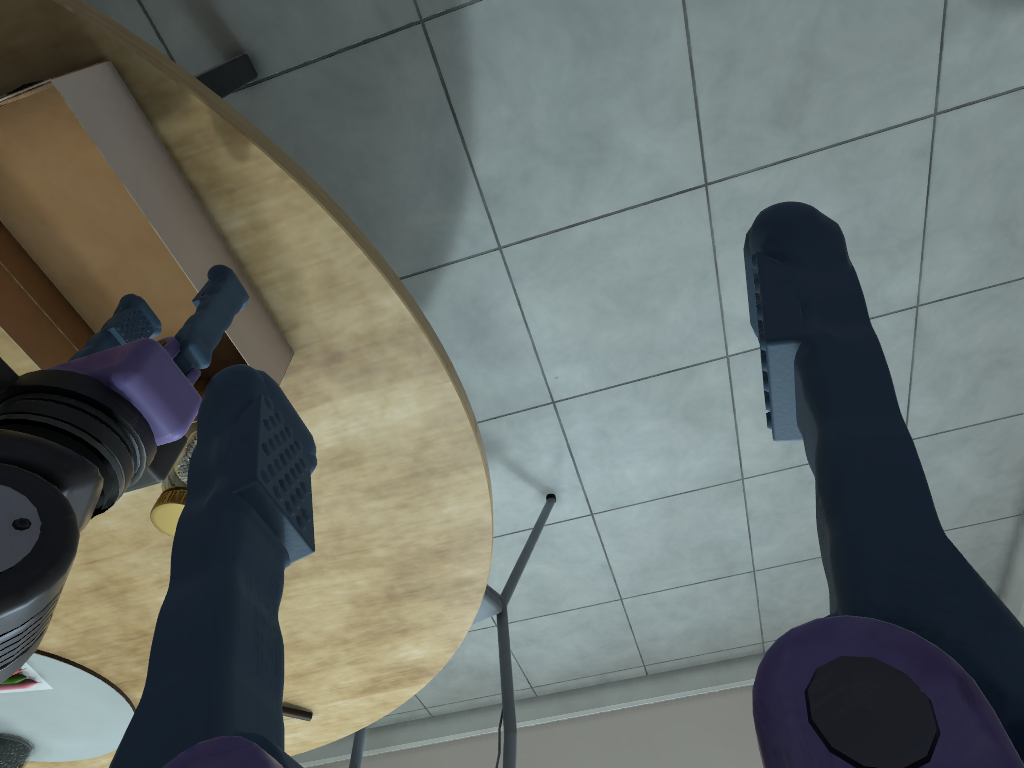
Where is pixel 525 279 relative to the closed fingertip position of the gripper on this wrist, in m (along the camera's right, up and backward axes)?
(0.030, 0.219, -1.208)

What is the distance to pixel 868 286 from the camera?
1382 mm

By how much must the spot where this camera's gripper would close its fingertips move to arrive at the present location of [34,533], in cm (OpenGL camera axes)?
(-17.2, -6.3, -8.8)

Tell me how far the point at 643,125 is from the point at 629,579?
54.62 inches

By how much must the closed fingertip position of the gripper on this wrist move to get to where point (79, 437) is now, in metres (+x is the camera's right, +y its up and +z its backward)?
(-0.188, -0.033, -0.134)

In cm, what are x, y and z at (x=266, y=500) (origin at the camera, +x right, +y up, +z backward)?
(-4.3, -2.0, -10.8)

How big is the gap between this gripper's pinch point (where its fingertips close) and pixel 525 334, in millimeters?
1295

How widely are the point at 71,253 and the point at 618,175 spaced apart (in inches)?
38.14

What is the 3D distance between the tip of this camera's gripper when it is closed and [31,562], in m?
0.200

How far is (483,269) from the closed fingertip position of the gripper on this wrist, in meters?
1.215

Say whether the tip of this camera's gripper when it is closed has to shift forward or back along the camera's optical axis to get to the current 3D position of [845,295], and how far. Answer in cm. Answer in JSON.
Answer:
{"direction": "back", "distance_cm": 3.8}

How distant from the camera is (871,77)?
1.128 meters

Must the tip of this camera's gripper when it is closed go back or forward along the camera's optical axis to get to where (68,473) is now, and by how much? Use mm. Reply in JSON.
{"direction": "forward", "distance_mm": 116}

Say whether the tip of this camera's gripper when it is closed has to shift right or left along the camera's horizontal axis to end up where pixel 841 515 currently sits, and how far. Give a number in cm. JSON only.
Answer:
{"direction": "right", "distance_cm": 3.8}

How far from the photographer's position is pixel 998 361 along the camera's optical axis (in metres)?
1.517

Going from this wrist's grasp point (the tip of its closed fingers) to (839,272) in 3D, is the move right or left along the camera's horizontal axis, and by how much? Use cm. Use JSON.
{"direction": "right", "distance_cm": 5.5}

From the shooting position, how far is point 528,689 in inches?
92.82

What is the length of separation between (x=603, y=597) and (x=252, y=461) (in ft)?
6.792

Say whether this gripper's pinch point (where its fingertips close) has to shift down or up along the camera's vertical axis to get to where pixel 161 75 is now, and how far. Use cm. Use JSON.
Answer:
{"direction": "up", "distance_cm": 20.0}

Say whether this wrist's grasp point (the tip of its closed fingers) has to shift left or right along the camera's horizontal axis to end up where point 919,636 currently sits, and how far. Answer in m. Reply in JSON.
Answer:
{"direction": "right", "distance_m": 0.036}
